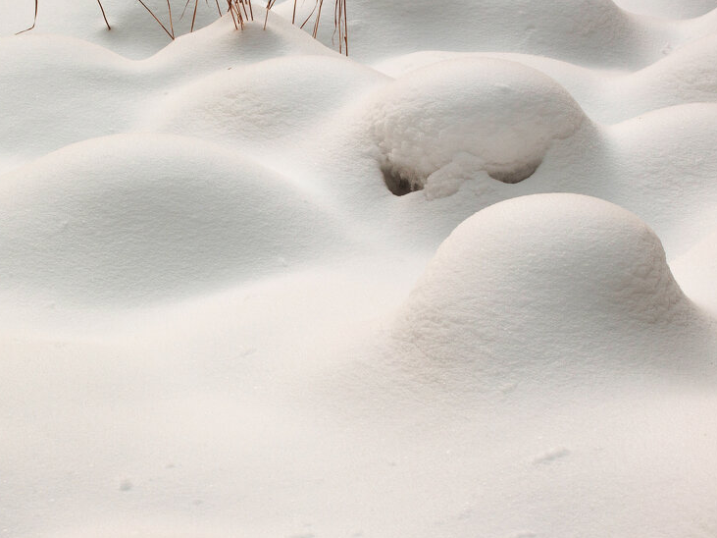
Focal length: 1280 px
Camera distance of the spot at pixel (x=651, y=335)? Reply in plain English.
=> I'd estimate 2.42 meters.
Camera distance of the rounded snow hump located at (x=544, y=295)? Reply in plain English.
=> Around 2.37 meters.
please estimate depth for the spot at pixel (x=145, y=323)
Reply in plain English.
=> Maybe 2.69 meters.
